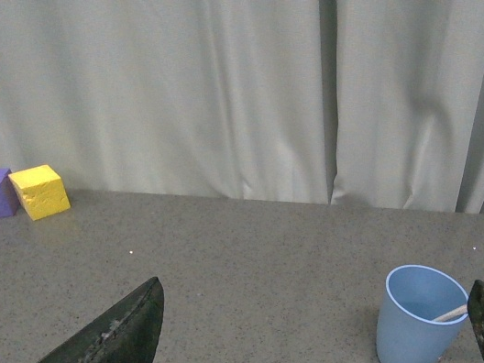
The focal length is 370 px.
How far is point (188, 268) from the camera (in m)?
0.518
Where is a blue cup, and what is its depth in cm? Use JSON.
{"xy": [412, 341], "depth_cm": 33.9}
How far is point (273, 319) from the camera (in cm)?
44.5
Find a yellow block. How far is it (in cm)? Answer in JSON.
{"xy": [38, 185], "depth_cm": 57.0}
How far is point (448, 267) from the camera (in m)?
0.558
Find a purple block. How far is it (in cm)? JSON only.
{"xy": [2, 199], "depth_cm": 57.5}
